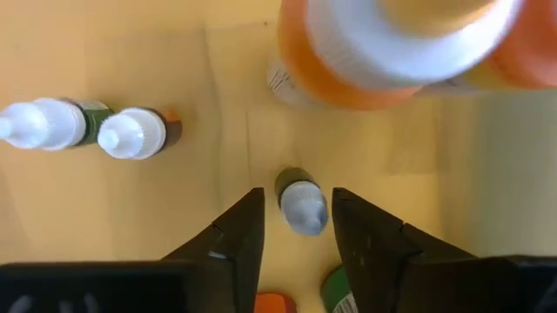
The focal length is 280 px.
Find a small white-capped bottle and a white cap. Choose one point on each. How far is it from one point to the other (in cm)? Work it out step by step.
Small white-capped bottle: pixel (302, 201), depth ~ 9.8 cm
White cap: pixel (132, 133), depth ~ 8.8 cm
Gap in the image plane ~ 5.8 cm
Depth gap = 9.8 - 8.8 = 1.0 cm
Total distance = sqrt(gap in the image plane**2 + depth gap**2) = sqrt(5.8**2 + 1.0**2) = 5.9 cm
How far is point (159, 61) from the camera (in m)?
0.126
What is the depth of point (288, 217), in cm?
10.1
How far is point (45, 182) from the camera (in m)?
0.130
